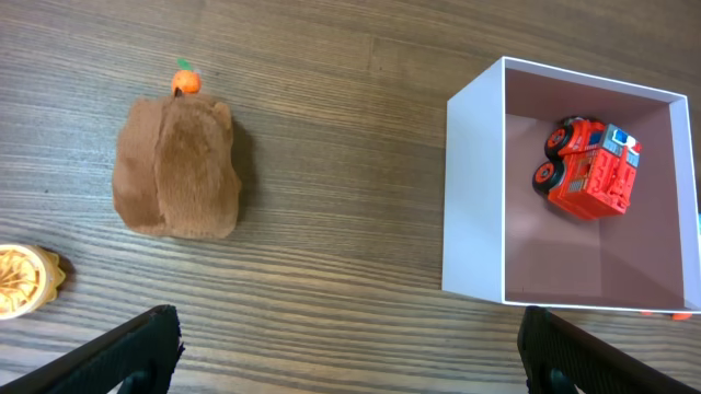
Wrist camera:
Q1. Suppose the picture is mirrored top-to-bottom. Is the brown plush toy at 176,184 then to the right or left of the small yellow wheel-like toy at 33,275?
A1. right

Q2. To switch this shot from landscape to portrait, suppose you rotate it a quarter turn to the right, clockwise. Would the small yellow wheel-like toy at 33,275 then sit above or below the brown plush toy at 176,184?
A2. above

